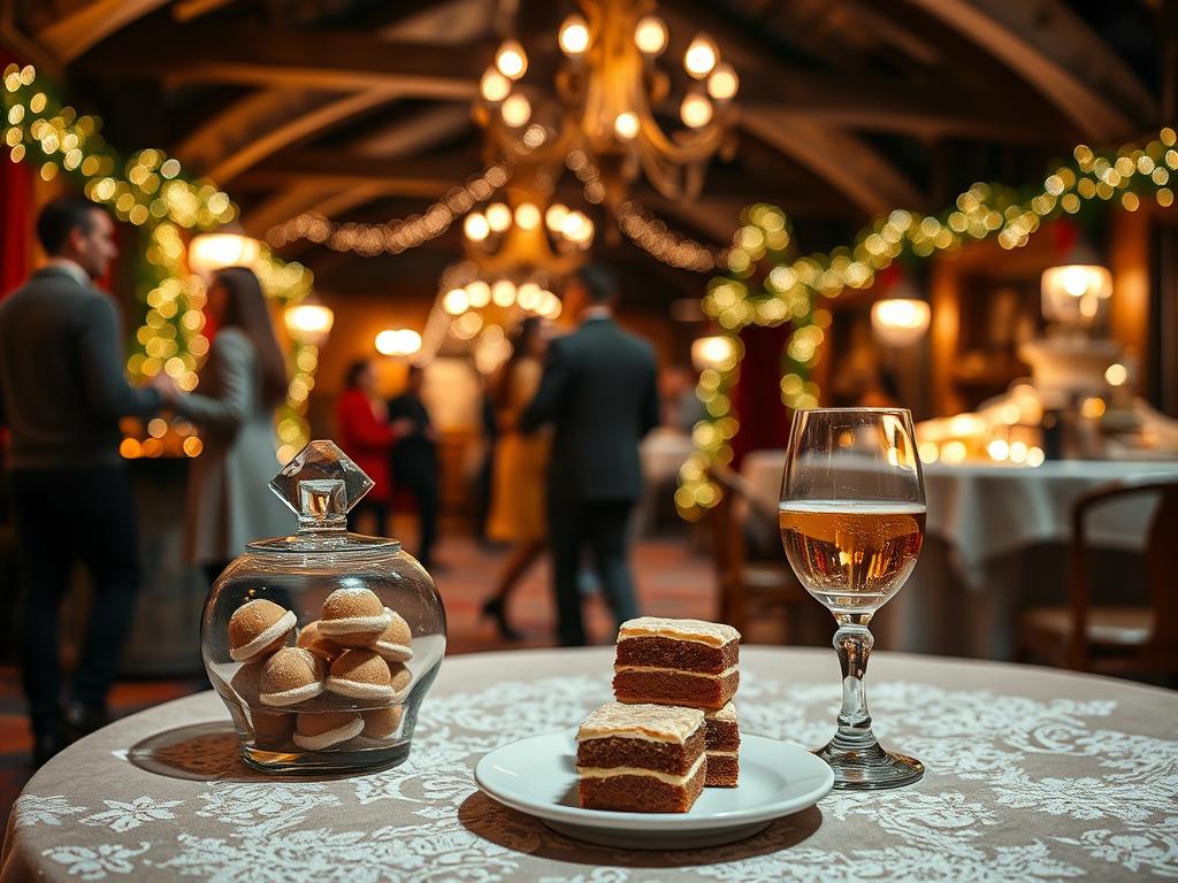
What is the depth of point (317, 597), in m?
0.819
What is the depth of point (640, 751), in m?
0.683
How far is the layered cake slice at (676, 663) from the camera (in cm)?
77.7
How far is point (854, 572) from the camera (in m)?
0.858
